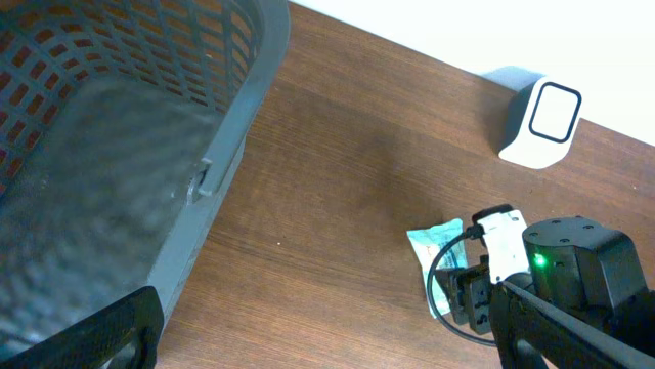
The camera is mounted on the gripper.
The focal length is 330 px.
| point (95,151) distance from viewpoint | 44.8 centimetres. |
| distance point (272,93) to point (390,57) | 21.7 centimetres. |
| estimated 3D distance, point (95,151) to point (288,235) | 28.6 centimetres. |
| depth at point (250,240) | 46.9 centimetres. |
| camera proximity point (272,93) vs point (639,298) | Point (639,298). |
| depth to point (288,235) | 48.0 centimetres. |
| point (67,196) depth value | 43.0 centimetres. |
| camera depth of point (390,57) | 57.6 centimetres. |
